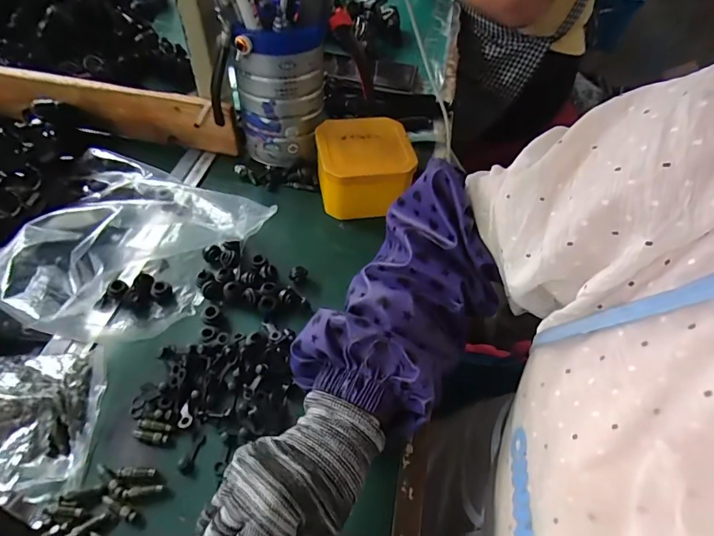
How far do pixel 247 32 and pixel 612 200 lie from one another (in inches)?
14.80

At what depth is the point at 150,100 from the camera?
51.5 centimetres

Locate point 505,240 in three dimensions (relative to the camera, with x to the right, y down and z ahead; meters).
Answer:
(0.094, -0.017, 0.278)

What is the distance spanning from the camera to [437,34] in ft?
2.674

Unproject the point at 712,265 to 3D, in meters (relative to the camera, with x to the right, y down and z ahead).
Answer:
(0.150, -0.001, 0.184)

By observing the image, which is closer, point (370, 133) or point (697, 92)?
point (697, 92)

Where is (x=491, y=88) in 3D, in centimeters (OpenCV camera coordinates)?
(28.5, -38.0, 92.7)

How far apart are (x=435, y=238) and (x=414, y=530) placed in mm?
203

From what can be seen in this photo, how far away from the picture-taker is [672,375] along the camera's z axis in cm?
18.7

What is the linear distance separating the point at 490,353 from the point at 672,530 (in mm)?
466

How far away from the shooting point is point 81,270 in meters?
0.369

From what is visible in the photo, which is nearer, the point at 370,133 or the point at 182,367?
the point at 182,367

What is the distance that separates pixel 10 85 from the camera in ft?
1.778

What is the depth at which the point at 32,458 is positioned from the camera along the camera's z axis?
317 millimetres

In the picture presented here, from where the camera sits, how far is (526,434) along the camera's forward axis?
9.96 inches

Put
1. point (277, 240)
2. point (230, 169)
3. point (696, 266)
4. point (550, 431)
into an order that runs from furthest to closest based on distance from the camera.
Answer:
point (230, 169) → point (277, 240) → point (550, 431) → point (696, 266)

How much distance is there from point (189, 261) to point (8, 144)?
22.3cm

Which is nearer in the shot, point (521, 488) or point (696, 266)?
point (696, 266)

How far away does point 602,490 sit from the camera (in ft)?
0.642

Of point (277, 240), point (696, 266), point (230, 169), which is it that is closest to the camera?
point (696, 266)

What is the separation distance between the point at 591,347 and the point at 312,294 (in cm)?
26.0

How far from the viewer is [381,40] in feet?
2.536

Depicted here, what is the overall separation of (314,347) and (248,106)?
0.324m
